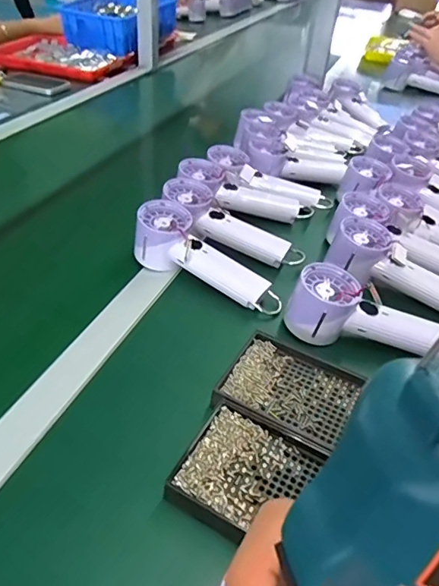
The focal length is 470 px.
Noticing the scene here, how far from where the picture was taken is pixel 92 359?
0.530 m

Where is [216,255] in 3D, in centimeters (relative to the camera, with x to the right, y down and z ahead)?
(-0.4, -4.3, 53.6)

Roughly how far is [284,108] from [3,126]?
51.9cm

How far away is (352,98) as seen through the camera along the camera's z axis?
3.190 feet

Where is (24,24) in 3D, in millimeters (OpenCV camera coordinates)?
(-520, -717, 1236)

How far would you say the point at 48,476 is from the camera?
0.446 m

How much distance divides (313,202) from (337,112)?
33.9cm

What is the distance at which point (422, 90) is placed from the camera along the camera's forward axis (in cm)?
118.1

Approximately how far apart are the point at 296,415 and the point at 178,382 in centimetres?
18.0

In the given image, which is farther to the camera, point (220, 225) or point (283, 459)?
point (220, 225)

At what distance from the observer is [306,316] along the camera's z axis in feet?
1.539

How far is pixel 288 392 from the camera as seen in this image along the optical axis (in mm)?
422

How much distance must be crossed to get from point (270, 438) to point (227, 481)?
5.2cm

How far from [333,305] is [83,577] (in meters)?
0.329

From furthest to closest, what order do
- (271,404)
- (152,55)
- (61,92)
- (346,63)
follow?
(346,63) > (152,55) > (61,92) > (271,404)

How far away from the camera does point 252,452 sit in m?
0.371

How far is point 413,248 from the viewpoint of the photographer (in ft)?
1.910

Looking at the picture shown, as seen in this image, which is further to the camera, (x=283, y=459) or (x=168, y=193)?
(x=168, y=193)

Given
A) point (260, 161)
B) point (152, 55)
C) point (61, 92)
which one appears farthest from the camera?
point (152, 55)

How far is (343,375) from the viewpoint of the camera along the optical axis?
43.9cm

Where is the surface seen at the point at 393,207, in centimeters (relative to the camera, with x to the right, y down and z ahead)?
(22.3, -10.9, 59.6)

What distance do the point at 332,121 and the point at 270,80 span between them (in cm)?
142.3
